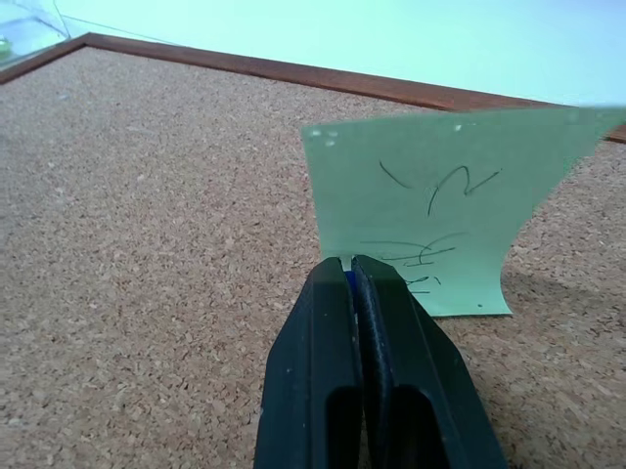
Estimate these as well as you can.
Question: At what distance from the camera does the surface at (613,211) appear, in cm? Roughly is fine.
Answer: I'd estimate 12 cm.

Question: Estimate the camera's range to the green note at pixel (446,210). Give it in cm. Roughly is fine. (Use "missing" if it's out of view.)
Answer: Around 9 cm.

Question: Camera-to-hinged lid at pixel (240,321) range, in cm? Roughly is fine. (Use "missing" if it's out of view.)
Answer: missing

